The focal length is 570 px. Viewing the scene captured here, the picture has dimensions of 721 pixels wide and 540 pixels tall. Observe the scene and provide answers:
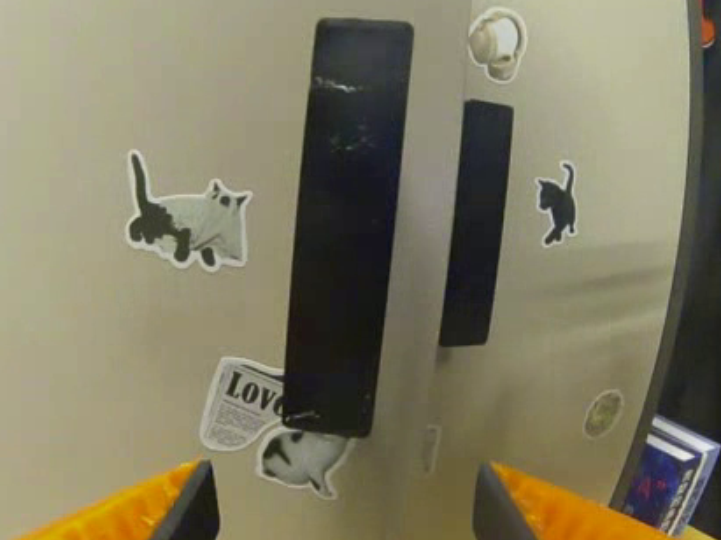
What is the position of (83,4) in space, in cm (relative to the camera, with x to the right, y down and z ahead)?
(-11.8, -12.5, 19.1)

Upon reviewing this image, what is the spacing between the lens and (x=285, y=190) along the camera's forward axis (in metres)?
0.214

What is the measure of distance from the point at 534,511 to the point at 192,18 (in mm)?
225

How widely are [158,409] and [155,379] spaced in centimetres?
1.7

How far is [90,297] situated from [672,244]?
14.77 inches

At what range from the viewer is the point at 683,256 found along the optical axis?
0.368 meters

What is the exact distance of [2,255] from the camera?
21.1 centimetres

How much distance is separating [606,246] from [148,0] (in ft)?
1.020

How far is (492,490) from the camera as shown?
135mm

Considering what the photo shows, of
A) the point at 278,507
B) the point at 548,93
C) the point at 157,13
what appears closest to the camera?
the point at 157,13

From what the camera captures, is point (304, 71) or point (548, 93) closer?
point (304, 71)

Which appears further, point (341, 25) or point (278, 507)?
point (278, 507)

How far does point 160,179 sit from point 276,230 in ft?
0.172

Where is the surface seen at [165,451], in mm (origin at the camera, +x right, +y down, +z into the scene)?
(-89, 97, 238)

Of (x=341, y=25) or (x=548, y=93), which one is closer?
(x=341, y=25)

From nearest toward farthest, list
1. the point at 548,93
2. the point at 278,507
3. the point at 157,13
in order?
1. the point at 157,13
2. the point at 278,507
3. the point at 548,93

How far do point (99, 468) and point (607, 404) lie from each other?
13.39 inches

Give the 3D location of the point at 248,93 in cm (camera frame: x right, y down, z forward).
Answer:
(-4.4, -7.8, 20.5)

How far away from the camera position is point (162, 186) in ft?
0.695

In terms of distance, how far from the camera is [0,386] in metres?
0.224

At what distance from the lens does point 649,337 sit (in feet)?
1.241

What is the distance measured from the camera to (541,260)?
1.076 feet

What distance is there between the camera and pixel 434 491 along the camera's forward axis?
0.346m
